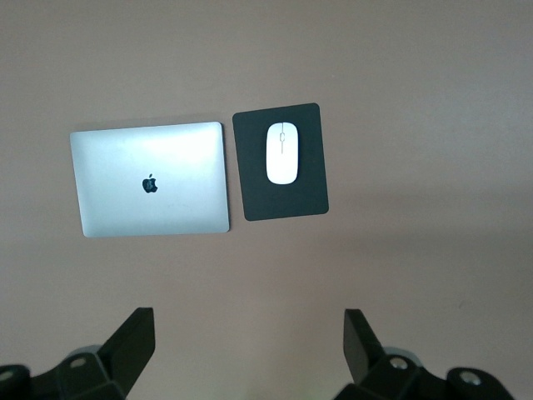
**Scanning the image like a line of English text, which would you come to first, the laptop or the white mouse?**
The laptop

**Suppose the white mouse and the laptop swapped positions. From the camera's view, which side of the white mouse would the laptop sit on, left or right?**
Right

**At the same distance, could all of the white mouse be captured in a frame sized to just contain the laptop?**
Yes

